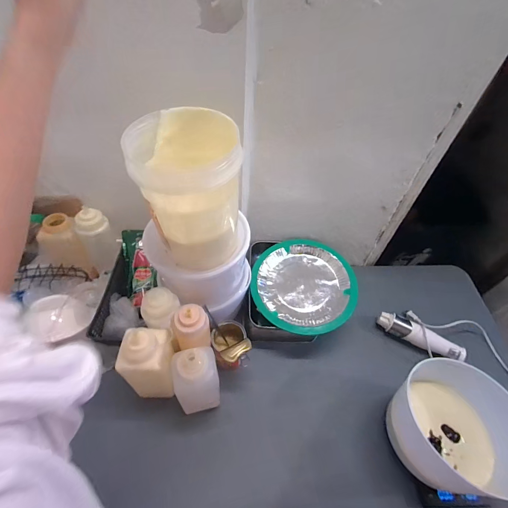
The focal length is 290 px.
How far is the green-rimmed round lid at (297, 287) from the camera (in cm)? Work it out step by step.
Endpoints: (249, 287), (358, 287)
Actual span ≈ 26.7 cm
Span in pixels = 358 − 249 = 109 px
Distance = focal length × actual span ÷ span in pixels = 290 × 26.7 ÷ 109 = 71.0 cm
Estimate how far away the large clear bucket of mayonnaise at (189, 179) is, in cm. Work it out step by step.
Endpoints: (187, 107), (188, 270)
Actual span ≈ 27.2 cm
Span in pixels = √((188 − 187)² + (270 − 107)²) = 163 px
Distance = focal length × actual span ÷ span in pixels = 290 × 27.2 ÷ 163 = 48.4 cm
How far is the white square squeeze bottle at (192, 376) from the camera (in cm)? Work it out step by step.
Endpoints: (196, 347), (196, 412)
Actual span ≈ 12.5 cm
Span in pixels = 412 − 347 = 65 px
Distance = focal length × actual span ÷ span in pixels = 290 × 12.5 ÷ 65 = 55.8 cm
